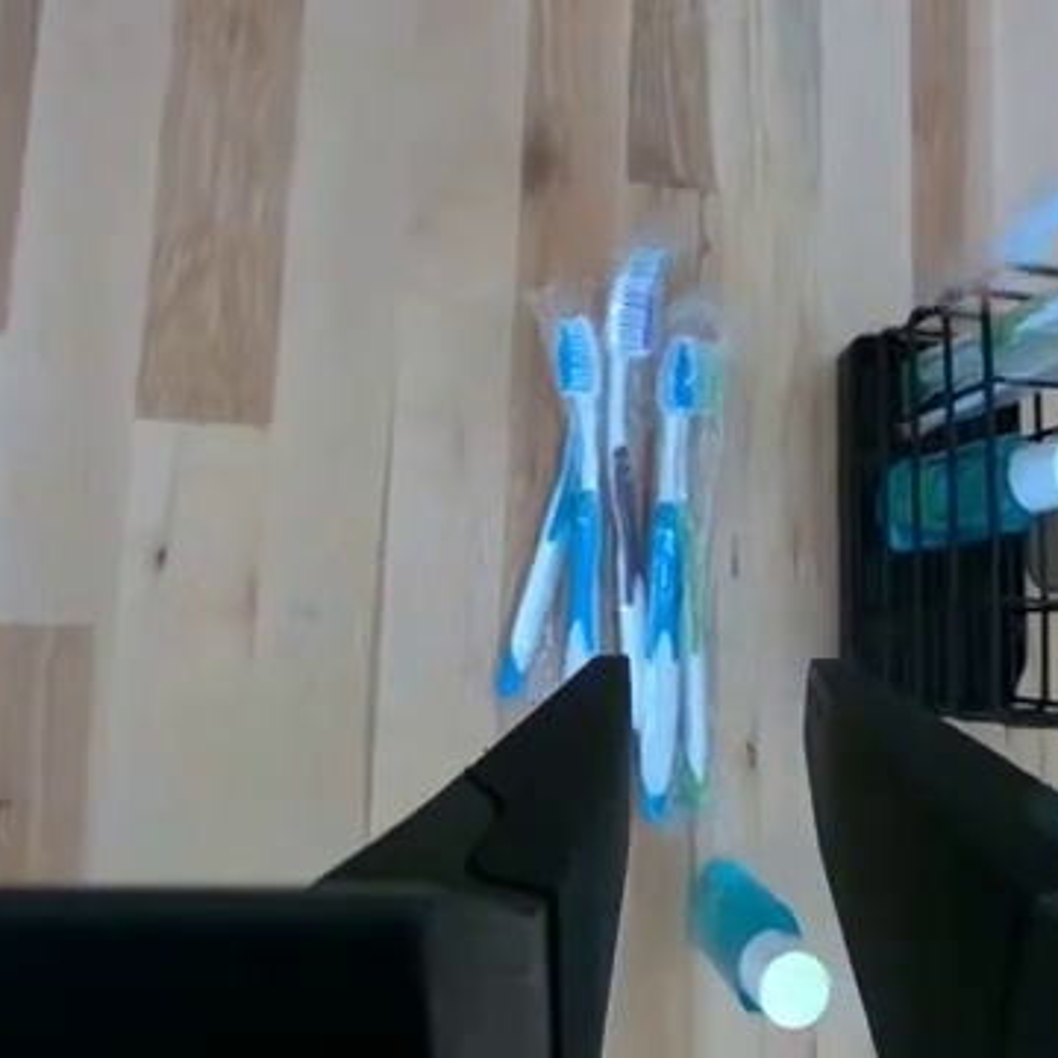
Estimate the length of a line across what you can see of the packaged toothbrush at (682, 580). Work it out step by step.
True size ≈ 21.2 cm
Endpoints: (671, 822), (697, 294)
Apparent size = √((697 − 671)² + (822 − 294)²) = 529 px
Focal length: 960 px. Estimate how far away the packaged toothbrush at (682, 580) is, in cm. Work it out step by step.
Depth = focal length × true size ÷ apparent size = 960 × 21.2 ÷ 529 = 38.5 cm
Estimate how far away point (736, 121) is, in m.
0.41
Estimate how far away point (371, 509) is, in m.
0.35
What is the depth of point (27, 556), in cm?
32.3
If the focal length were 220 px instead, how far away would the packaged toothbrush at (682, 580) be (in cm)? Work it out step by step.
Depth = focal length × true size ÷ apparent size = 220 × 21.2 ÷ 529 = 8.8 cm
